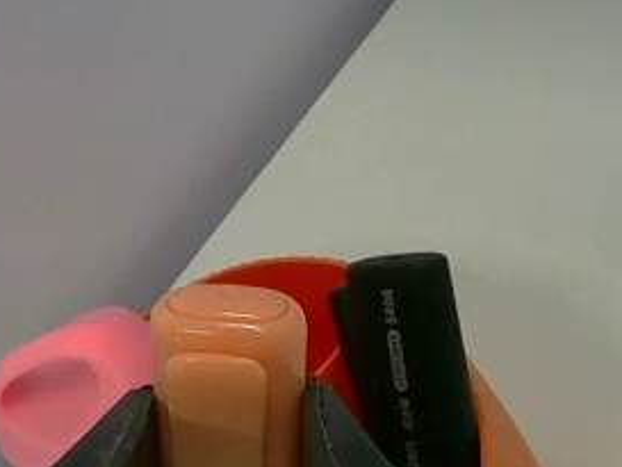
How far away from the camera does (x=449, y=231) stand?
363mm

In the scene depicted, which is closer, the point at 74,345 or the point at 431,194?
the point at 74,345

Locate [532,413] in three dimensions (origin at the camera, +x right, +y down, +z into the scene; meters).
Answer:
(0.073, 0.060, 0.297)

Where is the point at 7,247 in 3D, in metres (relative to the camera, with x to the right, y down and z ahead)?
(-0.134, 0.006, 0.393)

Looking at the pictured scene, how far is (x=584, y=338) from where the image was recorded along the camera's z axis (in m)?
0.30

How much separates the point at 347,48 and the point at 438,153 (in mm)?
122

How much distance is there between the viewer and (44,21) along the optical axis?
0.38 meters

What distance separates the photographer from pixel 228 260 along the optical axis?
41.9 cm

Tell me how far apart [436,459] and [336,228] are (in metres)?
0.21

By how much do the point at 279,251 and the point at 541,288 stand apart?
12.6 centimetres

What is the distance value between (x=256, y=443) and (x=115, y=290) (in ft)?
1.02

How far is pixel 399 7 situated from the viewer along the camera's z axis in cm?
47.3

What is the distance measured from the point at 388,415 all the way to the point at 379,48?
292 mm

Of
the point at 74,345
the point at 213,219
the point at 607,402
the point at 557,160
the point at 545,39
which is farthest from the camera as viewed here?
the point at 213,219

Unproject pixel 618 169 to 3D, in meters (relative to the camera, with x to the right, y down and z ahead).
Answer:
(0.114, -0.023, 0.341)

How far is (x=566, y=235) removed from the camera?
33.4 centimetres

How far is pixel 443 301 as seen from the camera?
199 millimetres

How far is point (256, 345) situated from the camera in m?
0.13

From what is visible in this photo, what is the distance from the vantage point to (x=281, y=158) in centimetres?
44.8

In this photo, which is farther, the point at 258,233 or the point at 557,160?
the point at 258,233

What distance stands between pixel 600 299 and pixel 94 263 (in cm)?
23.0

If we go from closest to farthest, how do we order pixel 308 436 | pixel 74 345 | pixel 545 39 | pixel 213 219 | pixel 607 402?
pixel 308 436 < pixel 74 345 < pixel 607 402 < pixel 545 39 < pixel 213 219

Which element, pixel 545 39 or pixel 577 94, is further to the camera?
pixel 545 39
